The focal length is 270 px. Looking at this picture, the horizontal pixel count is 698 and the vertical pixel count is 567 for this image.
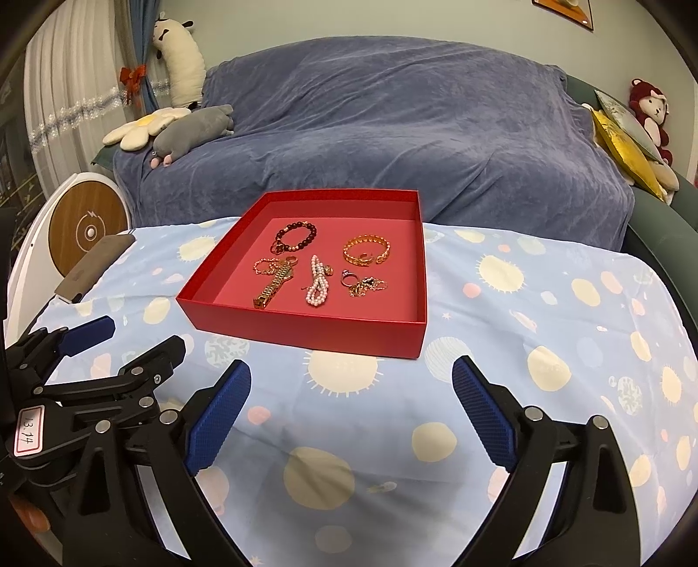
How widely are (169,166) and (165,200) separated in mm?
157

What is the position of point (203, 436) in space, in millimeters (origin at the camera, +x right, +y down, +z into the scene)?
(-44, 46, 62)

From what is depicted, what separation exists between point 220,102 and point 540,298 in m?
1.667

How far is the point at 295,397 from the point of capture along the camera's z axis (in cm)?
20.5

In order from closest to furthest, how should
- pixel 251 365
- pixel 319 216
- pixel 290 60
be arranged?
pixel 251 365
pixel 319 216
pixel 290 60

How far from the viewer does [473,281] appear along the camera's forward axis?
0.283 m

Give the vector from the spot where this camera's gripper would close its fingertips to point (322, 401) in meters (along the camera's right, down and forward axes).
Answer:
(-0.023, 0.059, 0.072)

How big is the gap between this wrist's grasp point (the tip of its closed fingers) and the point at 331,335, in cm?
8.9

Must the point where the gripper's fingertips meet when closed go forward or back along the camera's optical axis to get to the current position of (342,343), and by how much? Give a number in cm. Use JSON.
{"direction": "forward", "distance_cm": 9.4}

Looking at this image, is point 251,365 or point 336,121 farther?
point 336,121

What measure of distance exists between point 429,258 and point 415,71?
42.12 inches

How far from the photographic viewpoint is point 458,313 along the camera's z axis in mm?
258

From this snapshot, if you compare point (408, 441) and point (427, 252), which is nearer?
point (408, 441)

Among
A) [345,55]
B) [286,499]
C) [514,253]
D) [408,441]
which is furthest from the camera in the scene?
[345,55]

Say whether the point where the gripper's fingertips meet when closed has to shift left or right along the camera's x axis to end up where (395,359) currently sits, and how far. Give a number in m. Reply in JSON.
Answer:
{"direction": "right", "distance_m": 0.039}

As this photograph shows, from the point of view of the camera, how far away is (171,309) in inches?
11.17

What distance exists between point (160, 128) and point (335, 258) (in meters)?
1.205

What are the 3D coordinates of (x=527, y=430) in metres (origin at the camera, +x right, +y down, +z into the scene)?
(0.051, 0.042, 0.055)

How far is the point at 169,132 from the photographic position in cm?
85.3

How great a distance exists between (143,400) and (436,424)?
192 mm

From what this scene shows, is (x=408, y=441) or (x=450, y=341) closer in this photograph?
(x=408, y=441)

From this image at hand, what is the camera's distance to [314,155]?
0.759 meters

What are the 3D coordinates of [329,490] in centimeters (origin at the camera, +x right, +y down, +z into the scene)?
(-1.4, 14.4, 14.5)

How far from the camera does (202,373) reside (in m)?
0.219

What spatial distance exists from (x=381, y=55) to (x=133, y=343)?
1354 millimetres

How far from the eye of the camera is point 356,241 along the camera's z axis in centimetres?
35.5

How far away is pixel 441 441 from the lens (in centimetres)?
16.8
